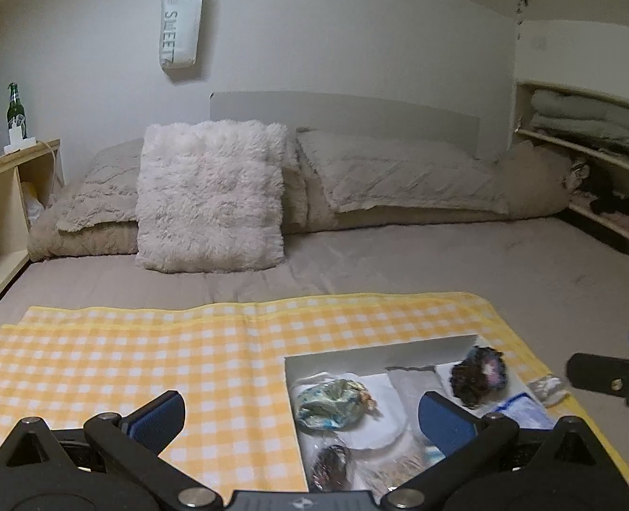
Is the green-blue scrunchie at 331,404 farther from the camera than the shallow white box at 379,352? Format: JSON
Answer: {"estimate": false}
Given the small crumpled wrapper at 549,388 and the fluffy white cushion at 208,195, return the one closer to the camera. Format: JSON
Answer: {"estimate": "small crumpled wrapper"}
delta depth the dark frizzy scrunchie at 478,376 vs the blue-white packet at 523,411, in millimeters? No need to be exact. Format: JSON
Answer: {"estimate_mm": 86}
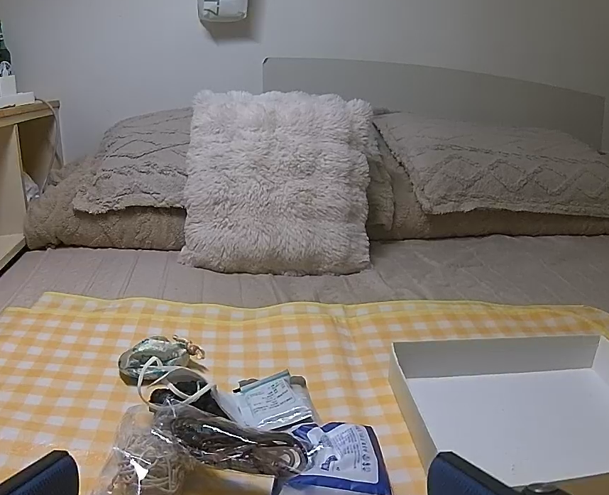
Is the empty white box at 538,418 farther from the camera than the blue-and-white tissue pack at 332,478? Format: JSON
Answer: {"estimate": true}
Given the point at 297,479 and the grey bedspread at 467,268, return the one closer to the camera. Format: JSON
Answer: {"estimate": "point at 297,479"}
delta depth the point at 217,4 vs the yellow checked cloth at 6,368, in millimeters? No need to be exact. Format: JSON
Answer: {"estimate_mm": 653}
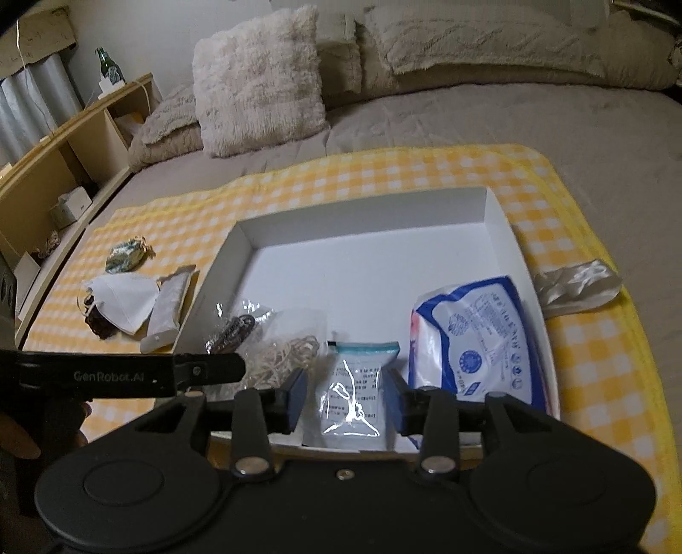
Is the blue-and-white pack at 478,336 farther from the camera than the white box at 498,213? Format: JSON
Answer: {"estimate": false}
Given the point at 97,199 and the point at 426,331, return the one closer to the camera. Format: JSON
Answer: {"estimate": "point at 426,331"}
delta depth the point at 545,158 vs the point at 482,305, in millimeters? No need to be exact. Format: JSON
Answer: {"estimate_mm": 192}
